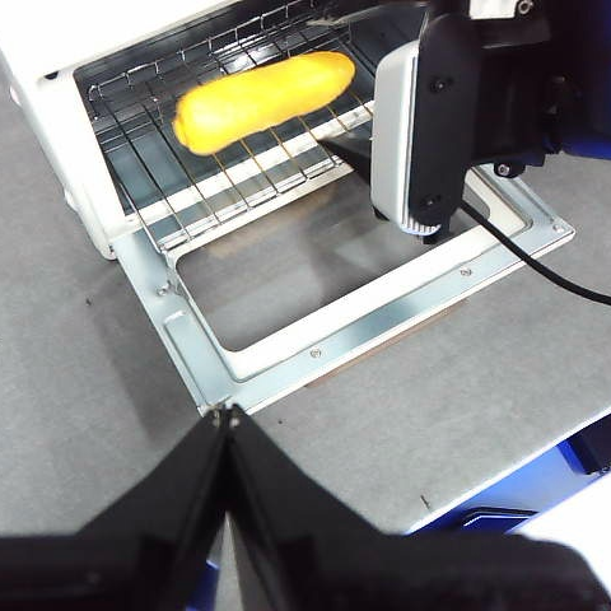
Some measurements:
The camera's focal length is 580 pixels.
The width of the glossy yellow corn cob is 4 centimetres.
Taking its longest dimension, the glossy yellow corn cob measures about 13 centimetres.
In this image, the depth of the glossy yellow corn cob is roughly 38 centimetres.
